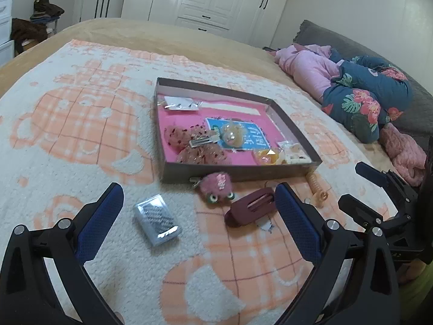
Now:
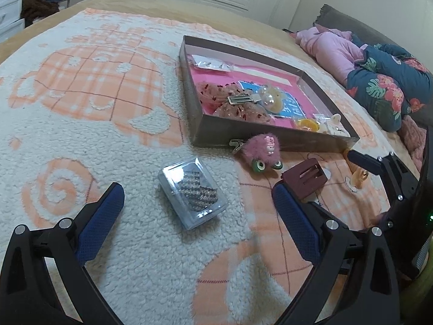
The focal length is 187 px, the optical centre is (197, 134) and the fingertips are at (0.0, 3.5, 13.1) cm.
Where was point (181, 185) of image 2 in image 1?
[148, 215]
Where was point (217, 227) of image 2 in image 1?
[177, 245]
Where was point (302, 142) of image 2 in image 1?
[258, 174]
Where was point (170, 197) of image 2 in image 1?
[141, 223]
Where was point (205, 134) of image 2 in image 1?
[169, 175]
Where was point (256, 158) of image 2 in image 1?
[209, 193]
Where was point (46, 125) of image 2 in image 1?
[47, 167]
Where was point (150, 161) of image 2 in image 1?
[128, 197]
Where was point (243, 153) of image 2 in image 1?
[200, 188]
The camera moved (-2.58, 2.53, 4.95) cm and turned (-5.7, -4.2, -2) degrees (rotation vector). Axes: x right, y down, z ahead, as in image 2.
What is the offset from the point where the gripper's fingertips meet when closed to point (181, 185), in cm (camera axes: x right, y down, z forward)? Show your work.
In image 1: (148, 215)
Lens distortion: too large to triangulate
Depth ≈ 11.7 cm
Right of the camera = (x - centre x) × depth / focal length = (181 - 197) × 11.7 / 187 = -1.0 cm
Down from the camera = (y - centre y) × depth / focal length = (185 - 134) × 11.7 / 187 = 3.2 cm
Offset = (right, down, depth) - fingertips = (-1.0, 3.2, 11.7) - (0.0, 3.5, 13.1) = (-1.0, -0.3, -1.4) cm
Between the fingers? yes
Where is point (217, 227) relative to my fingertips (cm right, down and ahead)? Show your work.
In image 1: (177, 245)
Lens distortion: too large to triangulate
Depth ≈ 12.3 cm
Right of the camera ≈ 1.4 cm
Down from the camera ≈ 6.8 cm
Offset = (right, down, depth) - fingertips = (1.4, 6.8, 12.3) - (0.0, 3.5, 13.1) = (1.4, 3.3, -0.8) cm
Between the fingers? no
